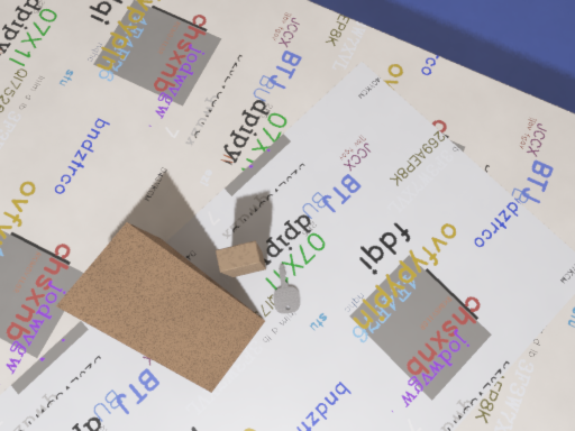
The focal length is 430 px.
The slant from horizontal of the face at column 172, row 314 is 34 degrees.
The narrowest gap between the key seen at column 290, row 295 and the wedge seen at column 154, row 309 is 0.014 m.
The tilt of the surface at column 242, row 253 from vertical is 90 degrees.
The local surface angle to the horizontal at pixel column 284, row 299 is 0 degrees.
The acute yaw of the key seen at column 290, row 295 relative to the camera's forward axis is 6 degrees.
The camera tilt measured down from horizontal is 79 degrees.
